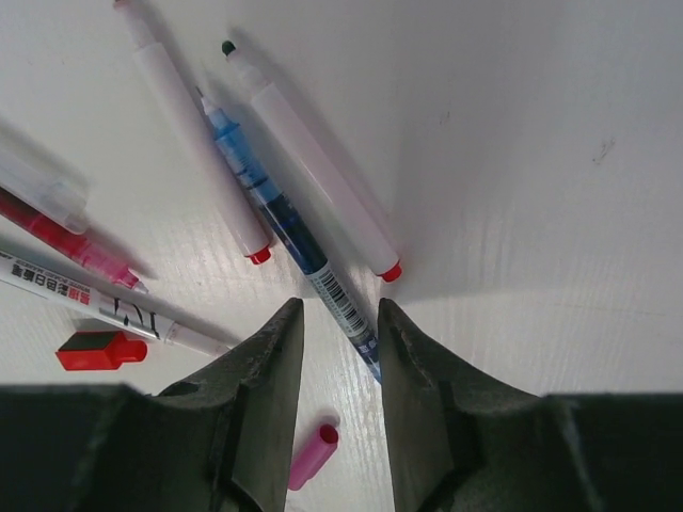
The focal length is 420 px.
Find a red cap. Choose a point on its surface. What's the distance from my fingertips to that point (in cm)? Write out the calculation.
Where the fingertips would meet: pixel (339, 303), depth ≈ 14.9 cm
Red cap: pixel (89, 351), depth ≈ 16.6 cm
Forward = object depth − fingertip depth = 16.6 − 14.9 = 1.7 cm
Right of the fingertips ≈ -10.1 cm
Down from the fingertips ≈ 2.1 cm
Distance = √(forward² + right² + down²) = √(1.7² + (-10.1)² + 2.1²) = 10.5 cm
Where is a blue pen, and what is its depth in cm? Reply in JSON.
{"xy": [285, 221], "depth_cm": 13.4}
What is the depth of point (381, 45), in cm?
11.0
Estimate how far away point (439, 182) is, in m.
0.128
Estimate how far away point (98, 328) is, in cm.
17.5
